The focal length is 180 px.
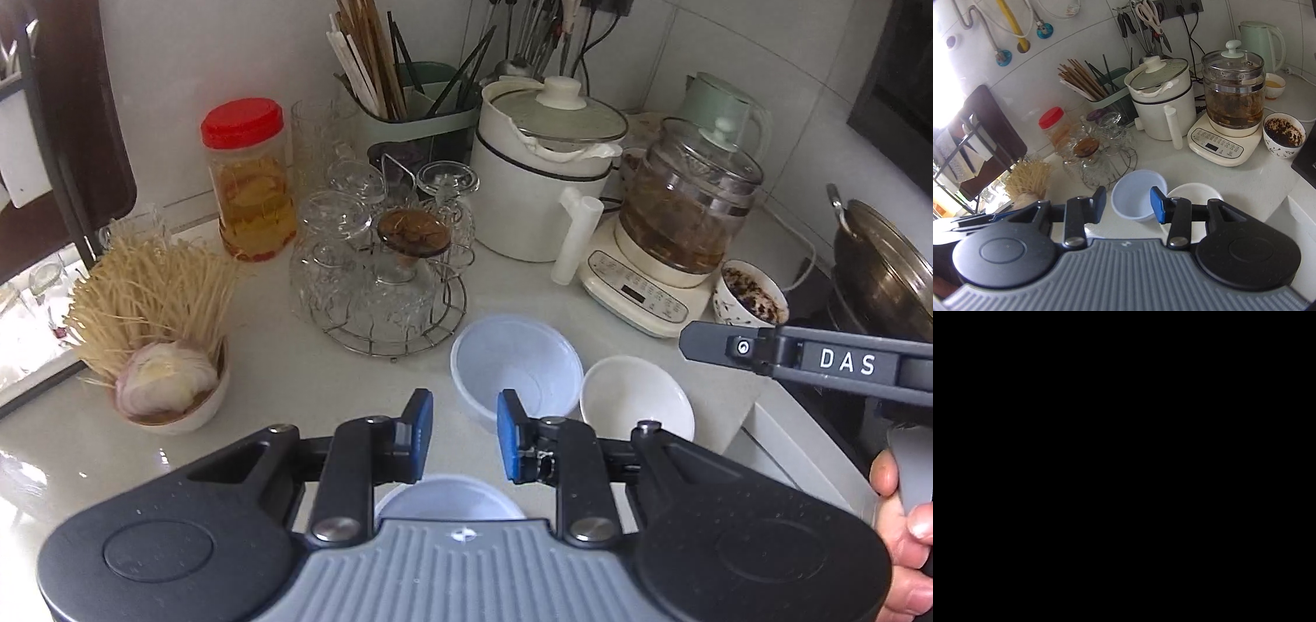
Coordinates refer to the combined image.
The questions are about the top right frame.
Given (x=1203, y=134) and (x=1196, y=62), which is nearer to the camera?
(x=1203, y=134)

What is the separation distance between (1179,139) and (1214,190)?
16.0 cm

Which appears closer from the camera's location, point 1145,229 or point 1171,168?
point 1145,229

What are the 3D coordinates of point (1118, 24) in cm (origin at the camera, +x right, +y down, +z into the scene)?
(-2.7, -38.7, 45.8)

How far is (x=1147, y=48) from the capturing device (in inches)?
20.02

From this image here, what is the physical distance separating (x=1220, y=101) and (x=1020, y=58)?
22.74 inches

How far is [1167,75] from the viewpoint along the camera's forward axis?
37.1cm

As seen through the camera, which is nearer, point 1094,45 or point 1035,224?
point 1035,224

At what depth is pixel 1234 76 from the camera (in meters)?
0.279

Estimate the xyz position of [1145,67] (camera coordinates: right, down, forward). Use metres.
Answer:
(0.054, -0.240, 0.493)

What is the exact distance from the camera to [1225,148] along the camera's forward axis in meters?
0.358

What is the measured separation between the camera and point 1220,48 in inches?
27.19

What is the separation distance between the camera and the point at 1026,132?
1.868 ft

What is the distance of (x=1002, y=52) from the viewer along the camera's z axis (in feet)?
1.266

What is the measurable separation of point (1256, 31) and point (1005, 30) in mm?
831

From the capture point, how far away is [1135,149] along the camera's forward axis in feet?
1.685

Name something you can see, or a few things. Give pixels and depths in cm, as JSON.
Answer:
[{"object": "white bowl", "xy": [1194, 191], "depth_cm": 31.9}, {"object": "blue bowl", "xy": [1136, 194], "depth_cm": 39.7}]

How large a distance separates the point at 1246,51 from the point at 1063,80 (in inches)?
18.53
